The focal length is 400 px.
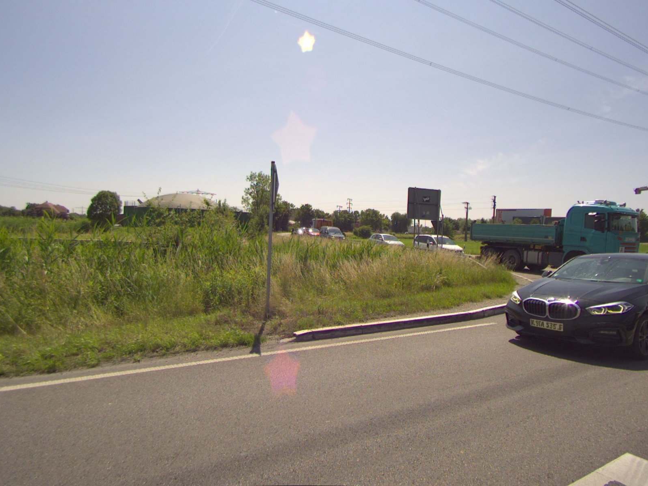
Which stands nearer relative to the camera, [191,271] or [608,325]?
[608,325]

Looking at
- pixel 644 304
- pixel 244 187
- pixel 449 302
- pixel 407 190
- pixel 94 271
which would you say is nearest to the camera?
pixel 644 304

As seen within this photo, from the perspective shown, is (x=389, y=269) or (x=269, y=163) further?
(x=389, y=269)

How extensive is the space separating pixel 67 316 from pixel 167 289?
1.68 meters

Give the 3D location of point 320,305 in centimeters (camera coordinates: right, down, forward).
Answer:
(-6, 112, 742)

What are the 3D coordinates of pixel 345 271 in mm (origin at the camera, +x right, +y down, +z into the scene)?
(586, 742, 11047)

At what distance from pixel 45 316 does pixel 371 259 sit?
816cm

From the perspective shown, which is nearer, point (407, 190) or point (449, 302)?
point (449, 302)

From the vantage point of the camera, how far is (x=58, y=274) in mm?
7167

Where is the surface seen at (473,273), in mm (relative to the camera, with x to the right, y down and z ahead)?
(4997, 972, 13667)

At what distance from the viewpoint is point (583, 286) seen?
22.3ft

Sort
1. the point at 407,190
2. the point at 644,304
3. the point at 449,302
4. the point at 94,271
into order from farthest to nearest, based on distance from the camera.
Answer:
the point at 407,190, the point at 449,302, the point at 94,271, the point at 644,304

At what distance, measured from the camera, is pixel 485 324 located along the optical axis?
7656 millimetres

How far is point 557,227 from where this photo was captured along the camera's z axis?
2013 centimetres

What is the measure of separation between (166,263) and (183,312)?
117cm

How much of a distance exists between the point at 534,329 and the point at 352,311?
326 centimetres

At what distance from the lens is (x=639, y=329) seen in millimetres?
6363

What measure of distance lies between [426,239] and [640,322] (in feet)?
59.7

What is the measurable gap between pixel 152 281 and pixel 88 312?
1329 millimetres

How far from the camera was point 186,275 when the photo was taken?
28.8 ft

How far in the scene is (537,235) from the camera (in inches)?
814

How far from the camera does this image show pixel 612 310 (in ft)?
21.3

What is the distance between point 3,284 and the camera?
660 cm
